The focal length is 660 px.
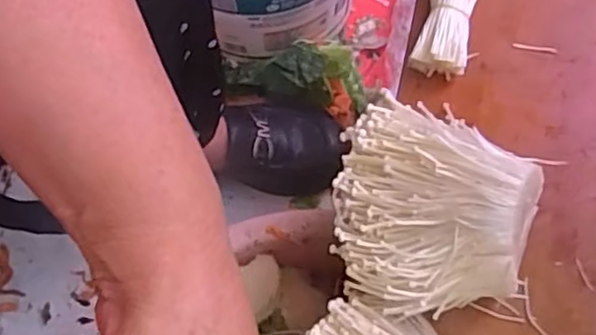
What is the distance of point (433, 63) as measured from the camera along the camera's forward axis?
48.7 cm

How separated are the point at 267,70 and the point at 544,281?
0.400 meters

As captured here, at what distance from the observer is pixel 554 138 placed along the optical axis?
0.482 meters

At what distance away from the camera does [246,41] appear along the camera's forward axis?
73.2 centimetres

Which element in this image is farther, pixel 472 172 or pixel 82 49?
pixel 472 172

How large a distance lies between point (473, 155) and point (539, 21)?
0.167 m

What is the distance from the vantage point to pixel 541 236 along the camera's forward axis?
459mm

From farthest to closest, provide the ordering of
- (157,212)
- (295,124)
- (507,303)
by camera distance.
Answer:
(295,124)
(507,303)
(157,212)

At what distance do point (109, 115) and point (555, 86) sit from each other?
0.378 metres

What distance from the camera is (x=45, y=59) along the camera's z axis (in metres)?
0.224

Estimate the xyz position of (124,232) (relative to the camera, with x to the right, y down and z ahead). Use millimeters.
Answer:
(-58, 21, 224)

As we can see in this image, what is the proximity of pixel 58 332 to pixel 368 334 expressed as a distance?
44.3 centimetres

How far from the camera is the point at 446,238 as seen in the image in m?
0.401

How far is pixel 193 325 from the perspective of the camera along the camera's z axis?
21.6 centimetres

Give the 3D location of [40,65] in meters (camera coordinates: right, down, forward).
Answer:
(-0.089, -0.035, 0.225)

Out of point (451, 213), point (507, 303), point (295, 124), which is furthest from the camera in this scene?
point (295, 124)

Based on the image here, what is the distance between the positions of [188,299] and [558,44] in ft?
1.297

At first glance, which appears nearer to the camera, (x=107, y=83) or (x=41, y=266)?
(x=107, y=83)

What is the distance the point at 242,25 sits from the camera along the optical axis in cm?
68.9

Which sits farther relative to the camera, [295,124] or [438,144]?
[295,124]

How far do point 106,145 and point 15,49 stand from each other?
4.7cm

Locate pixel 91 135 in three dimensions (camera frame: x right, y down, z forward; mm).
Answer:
(-70, -11, 224)

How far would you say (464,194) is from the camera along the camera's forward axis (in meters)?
0.400
